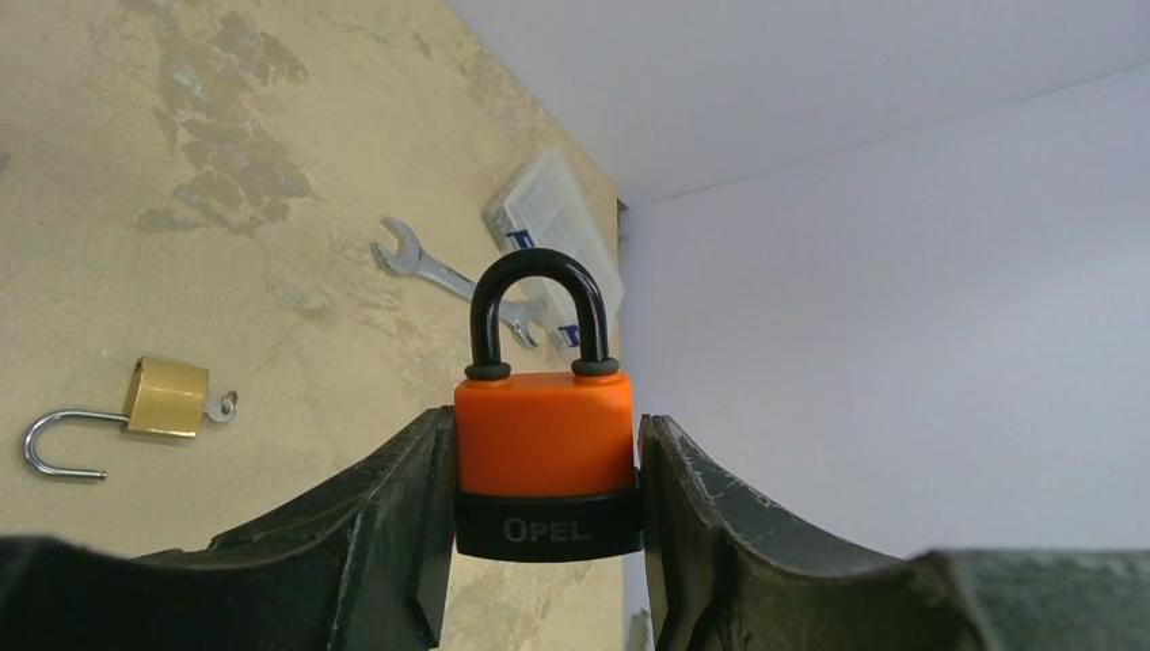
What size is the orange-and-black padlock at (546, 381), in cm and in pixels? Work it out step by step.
True size ≈ 6.8 cm
Edge pixels: (545, 250), (549, 560)
Apparent size = √((549 − 545)² + (560 − 250)²) = 310 px
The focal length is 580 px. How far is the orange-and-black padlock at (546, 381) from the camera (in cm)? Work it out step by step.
Distance from the camera = focal length × true size ÷ apparent size = 580 × 6.8 ÷ 310 = 12.7 cm
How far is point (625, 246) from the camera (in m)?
0.920
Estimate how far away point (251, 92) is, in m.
0.367
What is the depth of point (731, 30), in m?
0.608
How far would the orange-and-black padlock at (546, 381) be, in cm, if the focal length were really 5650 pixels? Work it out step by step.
Distance from the camera = focal length × true size ÷ apparent size = 5650 × 6.8 ÷ 310 = 123.9 cm
